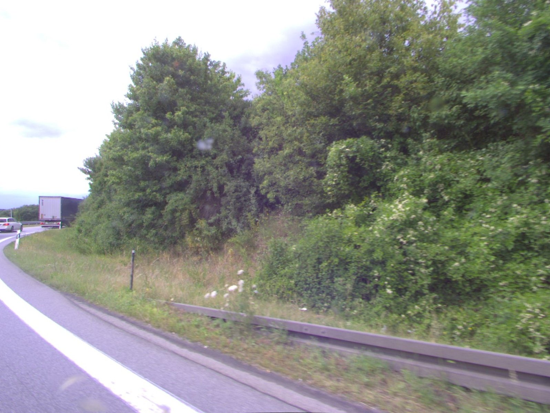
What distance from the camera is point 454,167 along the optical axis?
6702 millimetres

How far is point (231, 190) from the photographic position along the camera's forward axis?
38.2 ft

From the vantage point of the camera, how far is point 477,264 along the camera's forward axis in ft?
18.0

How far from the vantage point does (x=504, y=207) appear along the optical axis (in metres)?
5.82

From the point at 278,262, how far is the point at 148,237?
8073 mm

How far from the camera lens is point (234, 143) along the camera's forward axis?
12.9m

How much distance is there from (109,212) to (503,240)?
48.5 feet

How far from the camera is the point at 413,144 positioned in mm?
7593

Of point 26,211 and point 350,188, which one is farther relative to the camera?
point 26,211

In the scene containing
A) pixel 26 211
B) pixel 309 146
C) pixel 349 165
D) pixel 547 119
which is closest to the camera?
pixel 547 119

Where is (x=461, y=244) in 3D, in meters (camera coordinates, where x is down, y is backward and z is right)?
(0.67, -6.00, 3.40)

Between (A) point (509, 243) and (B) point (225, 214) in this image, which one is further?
(B) point (225, 214)

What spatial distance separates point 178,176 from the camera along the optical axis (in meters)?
13.2

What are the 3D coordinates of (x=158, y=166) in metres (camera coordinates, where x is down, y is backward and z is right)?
(-1.65, -14.49, -4.93)

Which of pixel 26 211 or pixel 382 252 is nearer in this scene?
pixel 382 252

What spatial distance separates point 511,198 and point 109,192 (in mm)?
16834

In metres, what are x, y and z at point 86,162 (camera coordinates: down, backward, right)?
(-2.46, -20.14, -10.98)

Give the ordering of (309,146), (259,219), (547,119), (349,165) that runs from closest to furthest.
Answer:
(547,119) → (349,165) → (309,146) → (259,219)

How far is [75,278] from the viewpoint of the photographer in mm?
7478

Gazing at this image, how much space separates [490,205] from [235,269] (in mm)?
5820

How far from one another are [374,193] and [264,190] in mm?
3967

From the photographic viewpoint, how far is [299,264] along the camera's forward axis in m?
6.94

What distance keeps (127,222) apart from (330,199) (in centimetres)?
968
